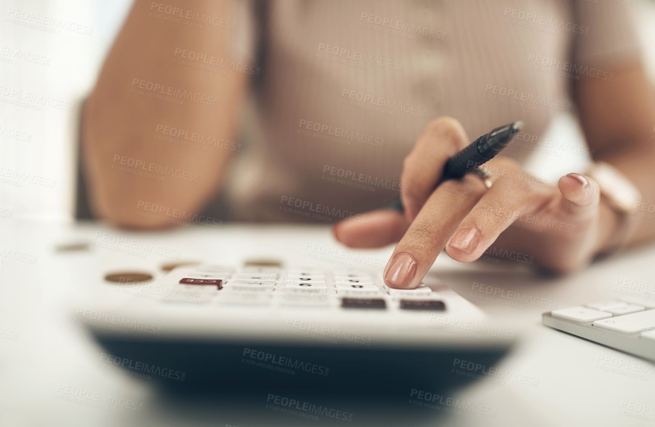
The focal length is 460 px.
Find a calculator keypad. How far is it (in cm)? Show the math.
Location: (301, 288)
Edges: (175, 282), (443, 303)
Apparent size = √((443 − 175)² + (303 − 282)²) = 269 px
Real size ≈ 11.6 cm
Depth = focal length × real size / apparent size = 460 × 11.6 / 269 = 19.8 cm
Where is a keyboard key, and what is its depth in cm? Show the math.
Location: (580, 314)
Edges: (550, 312), (611, 315)
Apparent size = √((611 − 550)² + (315 − 312)²) = 61 px
Real size ≈ 2.8 cm
Depth = focal length × real size / apparent size = 460 × 2.8 / 61 = 21.1 cm
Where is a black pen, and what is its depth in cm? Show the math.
Location: (475, 154)
Edges: (392, 208), (523, 122)
Apparent size = √((523 − 392)² + (208 − 122)²) = 157 px
Real size ≈ 7.9 cm
Depth = focal length × real size / apparent size = 460 × 7.9 / 157 = 23.1 cm
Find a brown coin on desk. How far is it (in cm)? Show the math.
Location: (127, 277)
Edges: (105, 277), (152, 276)
Apparent size = √((152 − 105)² + (277 − 276)²) = 47 px
Real size ≈ 2.6 cm
Depth = focal length × real size / apparent size = 460 × 2.6 / 47 = 25.4 cm
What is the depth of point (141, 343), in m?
0.16
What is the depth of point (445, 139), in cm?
27.3
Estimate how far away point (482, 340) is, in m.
0.16
